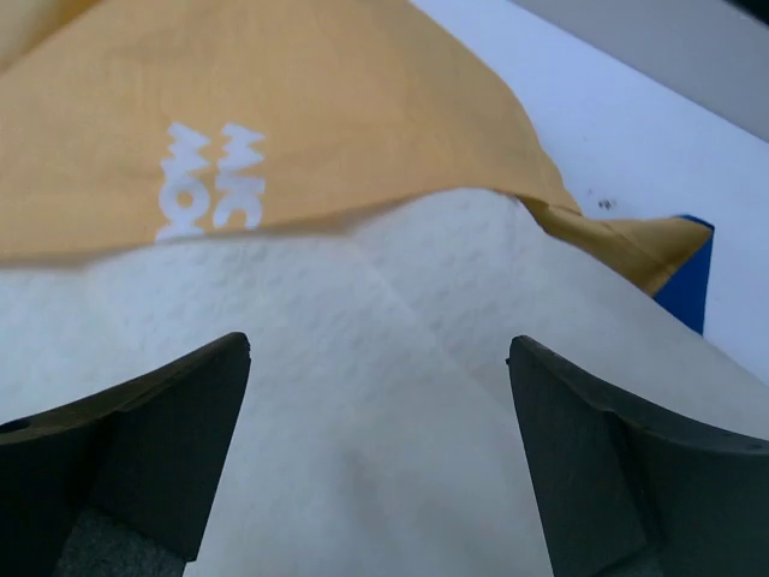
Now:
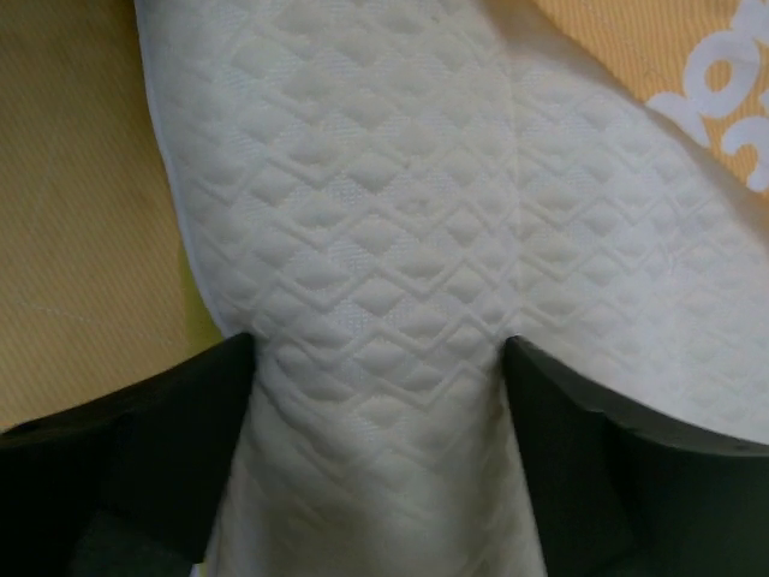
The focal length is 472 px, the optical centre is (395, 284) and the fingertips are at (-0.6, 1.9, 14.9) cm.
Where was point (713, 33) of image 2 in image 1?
[165, 187]
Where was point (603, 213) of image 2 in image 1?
[171, 306]
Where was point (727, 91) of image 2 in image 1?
[196, 201]
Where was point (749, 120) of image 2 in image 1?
[222, 202]
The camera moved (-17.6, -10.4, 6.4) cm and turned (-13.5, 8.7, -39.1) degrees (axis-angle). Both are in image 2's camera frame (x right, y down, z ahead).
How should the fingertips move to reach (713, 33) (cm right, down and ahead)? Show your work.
In image 1: (165, 187)
Lens distortion: small
Without the rotation = (165, 187) rotated by (13.5, -8.7, 39.1) degrees = (221, -125)
Parallax in x = 221 - 713 = -492 px
Pixels from centre = 221 - 395 = -174 px
Depth = (focal length · move right - pixels from centre · move ahead) / parallax = (472 · (-17.6) - (-174) · 6.4) / (-492) = (-8307.2 - (-1113.6)) / (-492) = -7193.6 / (-492) = 14.6 cm
Right of the camera ≈ 10.0 cm
Down from the camera ≈ -7.9 cm
From the fingertips = (right, down, depth) - fingertips = (10.0, -7.9, 14.6) - (-0.6, 1.9, 14.9) = (10.6, -9.8, -0.3) cm
Is that point where the fingertips would close? no
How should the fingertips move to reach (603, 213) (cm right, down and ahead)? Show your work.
In image 1: (171, 306)
Lens distortion: small
Without the rotation = (171, 306) rotated by (13.5, -8.7, 39.1) degrees = (147, 3)
Parallax in x = 147 - 603 = -456 px
Pixels from centre = 147 - 395 = -248 px
Depth = (focal length · move right - pixels from centre · move ahead) / parallax = (472 · (-17.6) - (-248) · 6.4) / (-456) = (-8307.2 - (-1587.2)) / (-456) = -6720 / (-456) = 14.7 cm
Right of the camera = (x - centre x) · depth / focal length = (603 - 395) · 14.7 / 472 = 6.5 cm
Down from the camera = (y - centre y) · depth / focal length = (213 - 284) · 14.7 / 472 = -2.2 cm
From the fingertips = (right, down, depth) - fingertips = (6.5, -2.2, 14.7) - (-0.6, 1.9, 14.9) = (7.1, -4.1, -0.2) cm
Is that point where the fingertips would close? no
